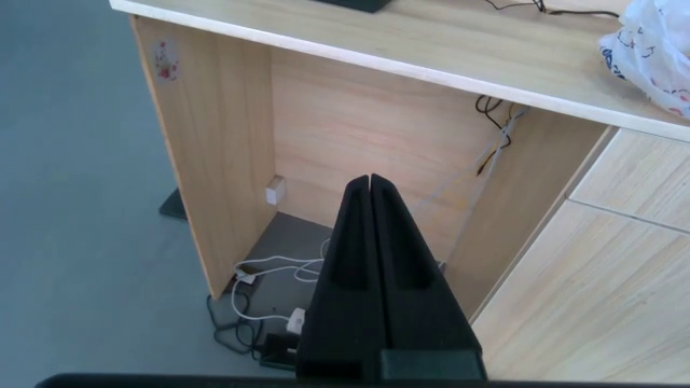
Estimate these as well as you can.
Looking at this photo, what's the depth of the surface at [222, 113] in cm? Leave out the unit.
90.5
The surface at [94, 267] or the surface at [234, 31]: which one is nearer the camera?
surface at [234, 31]
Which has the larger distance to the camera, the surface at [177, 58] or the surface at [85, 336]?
surface at [85, 336]
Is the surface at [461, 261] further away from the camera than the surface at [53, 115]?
no
